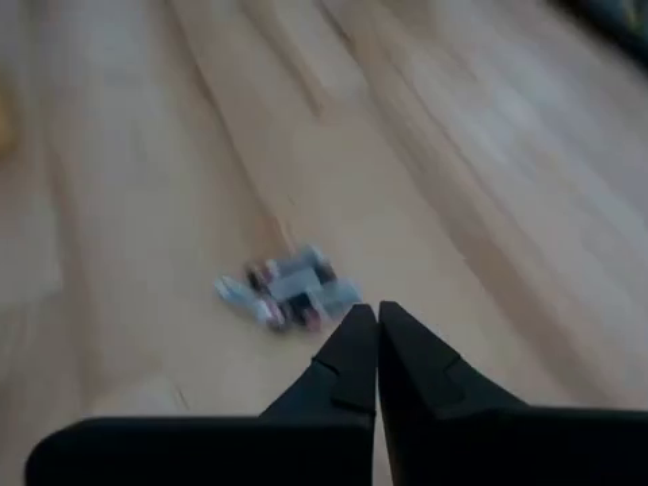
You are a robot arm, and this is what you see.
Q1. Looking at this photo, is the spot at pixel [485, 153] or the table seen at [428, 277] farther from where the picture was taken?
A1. Farther: the spot at pixel [485, 153]

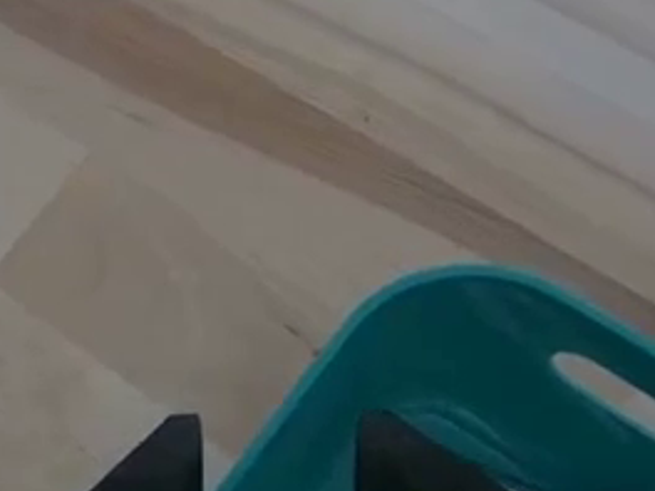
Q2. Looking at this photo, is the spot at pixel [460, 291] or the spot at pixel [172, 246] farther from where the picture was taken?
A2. Farther: the spot at pixel [172, 246]

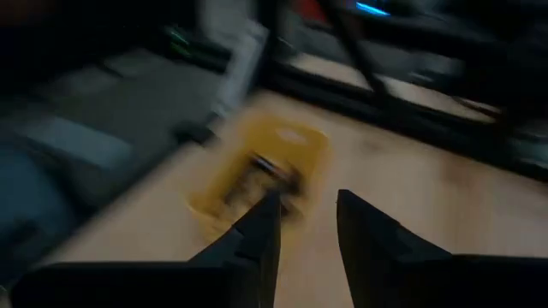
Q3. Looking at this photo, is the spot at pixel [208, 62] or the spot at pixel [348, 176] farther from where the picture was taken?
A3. Farther: the spot at pixel [208, 62]

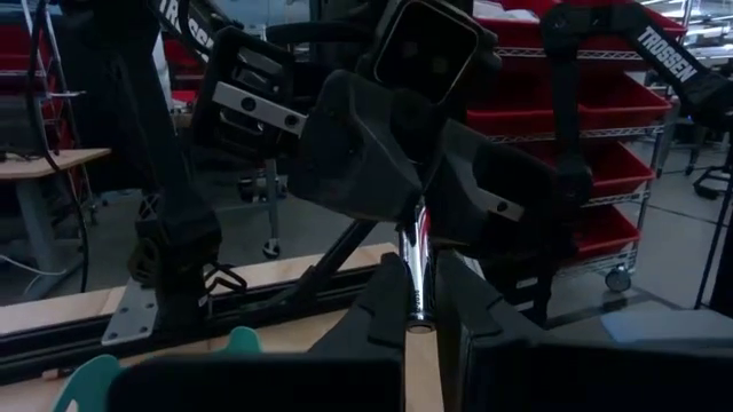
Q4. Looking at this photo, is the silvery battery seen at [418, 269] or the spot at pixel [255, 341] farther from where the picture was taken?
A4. Farther: the spot at pixel [255, 341]

